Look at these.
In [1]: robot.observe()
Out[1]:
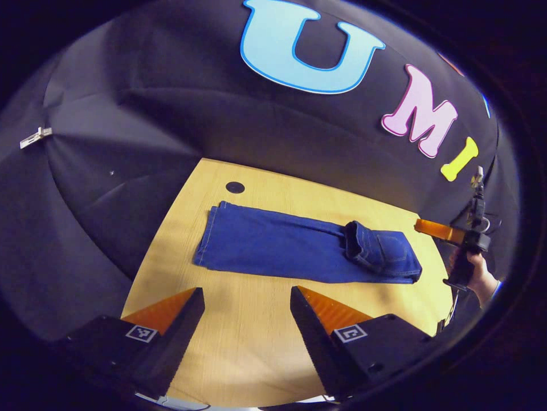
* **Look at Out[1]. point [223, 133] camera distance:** 0.431 metres
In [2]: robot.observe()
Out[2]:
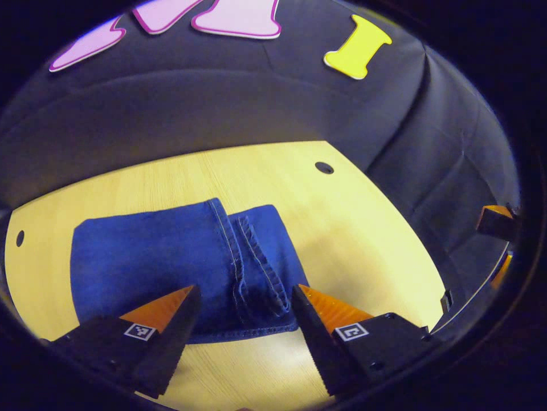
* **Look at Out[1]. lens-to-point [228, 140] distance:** 0.455 metres
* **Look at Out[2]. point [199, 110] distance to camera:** 0.220 metres
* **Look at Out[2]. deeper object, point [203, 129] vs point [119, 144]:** Point [203, 129]
